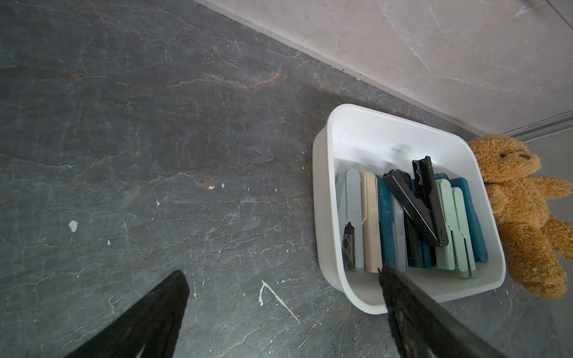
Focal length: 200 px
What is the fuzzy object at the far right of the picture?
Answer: A stuffed toy animal
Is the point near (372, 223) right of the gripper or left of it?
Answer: Right
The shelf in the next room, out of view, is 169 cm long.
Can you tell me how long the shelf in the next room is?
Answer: The shelf in the next room is 169 cm long.
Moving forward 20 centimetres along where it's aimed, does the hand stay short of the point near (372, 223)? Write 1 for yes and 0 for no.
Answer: 0
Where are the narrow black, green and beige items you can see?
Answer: They are in the white bin.
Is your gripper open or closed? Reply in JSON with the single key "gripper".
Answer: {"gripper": "open"}
